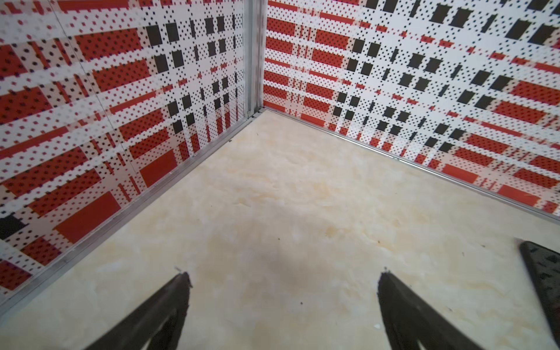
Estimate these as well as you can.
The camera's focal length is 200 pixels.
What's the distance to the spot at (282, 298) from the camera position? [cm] 22.2 centimetres
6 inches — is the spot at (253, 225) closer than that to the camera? nope
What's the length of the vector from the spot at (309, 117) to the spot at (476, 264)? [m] 0.416 metres
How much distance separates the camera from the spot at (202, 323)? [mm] 198 millimetres
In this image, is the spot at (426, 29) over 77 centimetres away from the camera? nope
